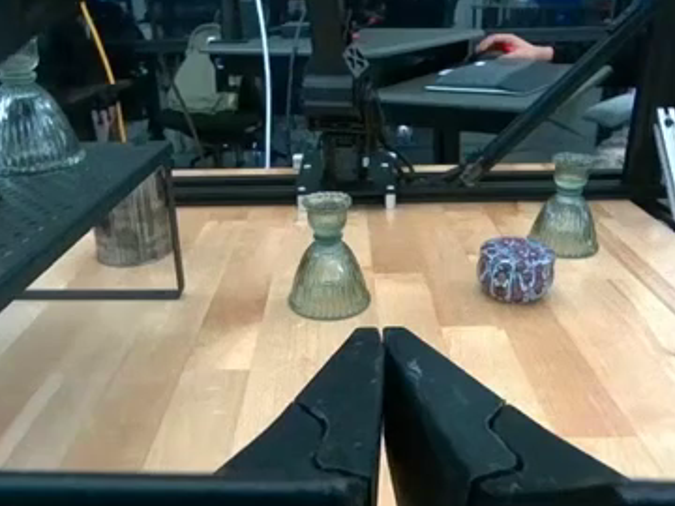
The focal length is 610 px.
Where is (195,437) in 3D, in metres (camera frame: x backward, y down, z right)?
(-0.366, 0.112, -0.086)

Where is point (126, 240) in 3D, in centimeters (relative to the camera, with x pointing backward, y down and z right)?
(-57.2, -1.2, -20.2)

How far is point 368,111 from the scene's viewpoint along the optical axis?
2.349 ft

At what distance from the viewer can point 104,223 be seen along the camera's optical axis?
0.573m

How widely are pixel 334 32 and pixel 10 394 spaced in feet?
1.528

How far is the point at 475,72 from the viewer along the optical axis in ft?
4.374

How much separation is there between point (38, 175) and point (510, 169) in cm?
60.1

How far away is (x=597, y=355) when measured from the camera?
0.448 metres

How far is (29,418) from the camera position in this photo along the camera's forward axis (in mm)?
383

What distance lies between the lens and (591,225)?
0.614m

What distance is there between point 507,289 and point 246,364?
22.5 cm

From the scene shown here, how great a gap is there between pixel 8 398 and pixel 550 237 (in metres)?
0.497

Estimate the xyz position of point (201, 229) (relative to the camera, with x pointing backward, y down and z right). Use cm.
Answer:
(-69.2, -2.7, -15.6)

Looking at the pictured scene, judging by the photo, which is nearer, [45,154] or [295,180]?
[45,154]

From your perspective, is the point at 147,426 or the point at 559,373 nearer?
the point at 147,426

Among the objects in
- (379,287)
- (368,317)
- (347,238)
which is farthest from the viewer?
(347,238)

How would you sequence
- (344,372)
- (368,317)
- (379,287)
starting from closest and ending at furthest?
(344,372)
(368,317)
(379,287)

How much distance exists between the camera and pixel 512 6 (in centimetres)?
251.0

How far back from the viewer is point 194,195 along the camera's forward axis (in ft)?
2.527

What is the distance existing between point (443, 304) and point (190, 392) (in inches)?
8.82

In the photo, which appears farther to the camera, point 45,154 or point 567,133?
point 567,133

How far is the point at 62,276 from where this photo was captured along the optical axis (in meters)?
0.571

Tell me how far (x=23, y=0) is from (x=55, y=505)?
1.039ft
